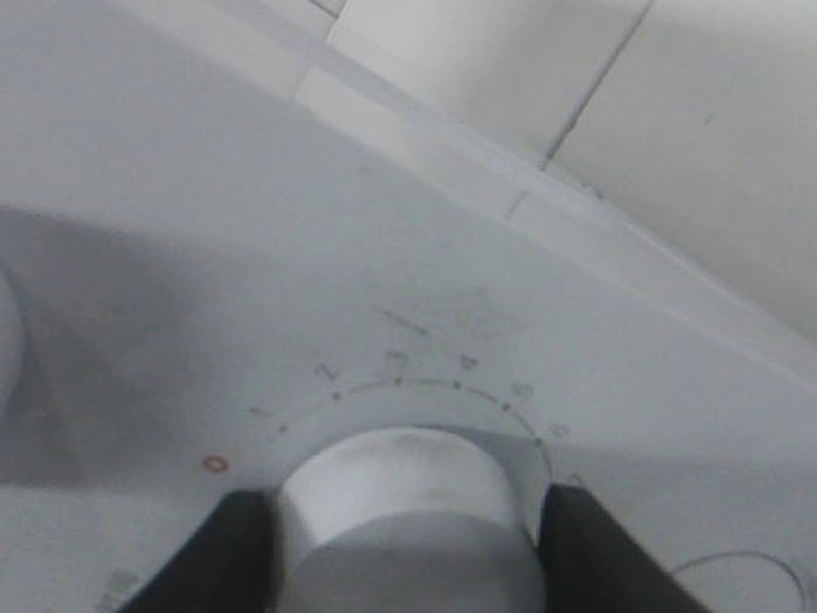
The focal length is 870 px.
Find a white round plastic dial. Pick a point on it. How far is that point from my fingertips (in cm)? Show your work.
Where the fingertips would meet: pixel (395, 560), depth ≈ 12.0 cm
White round plastic dial: pixel (410, 585), depth ≈ 10.7 cm
Ahead = object depth − fingertip depth = 10.7 − 12.0 = -1.3 cm
Right of the fingertips ≈ 0.2 cm
Down from the fingertips ≈ 0.0 cm
Distance = √(ahead² + right² + down²) = √((-1.3)² + 0.2² + 0.0²) = 1.3 cm
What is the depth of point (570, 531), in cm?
10.6
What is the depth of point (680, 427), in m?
0.12
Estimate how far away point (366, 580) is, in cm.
10.6
